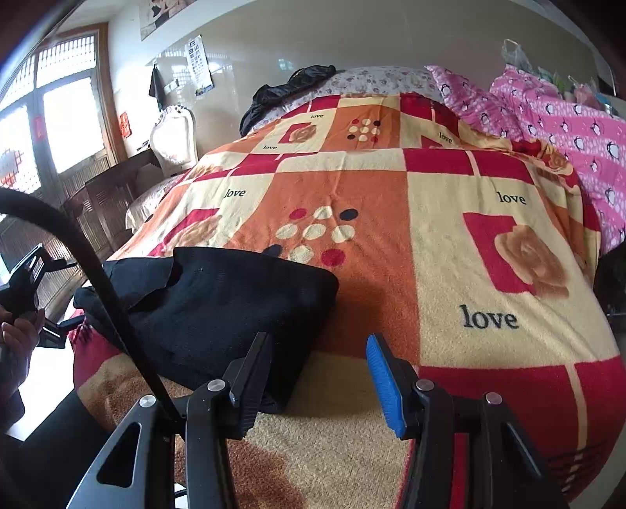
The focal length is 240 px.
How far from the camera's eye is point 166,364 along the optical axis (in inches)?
6.18

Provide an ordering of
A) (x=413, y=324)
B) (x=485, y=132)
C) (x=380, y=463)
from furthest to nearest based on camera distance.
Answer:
(x=485, y=132)
(x=413, y=324)
(x=380, y=463)

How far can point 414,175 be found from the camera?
356 millimetres

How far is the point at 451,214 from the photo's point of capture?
11.51 inches

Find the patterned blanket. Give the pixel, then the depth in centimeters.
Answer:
(391,204), 33.3 centimeters

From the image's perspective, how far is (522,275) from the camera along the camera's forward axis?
183 millimetres

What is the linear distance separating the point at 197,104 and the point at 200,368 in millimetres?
1974

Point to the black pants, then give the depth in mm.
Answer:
[218, 309], 182 mm

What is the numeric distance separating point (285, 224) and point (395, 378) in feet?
0.971

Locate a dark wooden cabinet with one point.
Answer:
[106, 195]

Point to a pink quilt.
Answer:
(563, 129)

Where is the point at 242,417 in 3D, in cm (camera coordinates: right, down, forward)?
(-2.3, 4.5, 6.6)

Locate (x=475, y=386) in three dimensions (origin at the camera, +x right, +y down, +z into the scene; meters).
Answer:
(0.107, 0.072, 0.123)

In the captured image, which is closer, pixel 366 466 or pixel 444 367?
pixel 366 466

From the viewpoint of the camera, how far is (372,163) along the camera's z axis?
392 mm

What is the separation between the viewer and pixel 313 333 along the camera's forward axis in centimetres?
17.0

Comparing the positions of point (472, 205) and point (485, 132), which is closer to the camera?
point (472, 205)

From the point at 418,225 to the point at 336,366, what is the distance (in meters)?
0.217

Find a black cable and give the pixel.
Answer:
(116, 309)

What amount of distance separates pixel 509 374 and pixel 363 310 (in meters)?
0.132

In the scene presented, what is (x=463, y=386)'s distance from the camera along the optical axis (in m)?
0.127

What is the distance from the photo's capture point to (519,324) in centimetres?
14.5
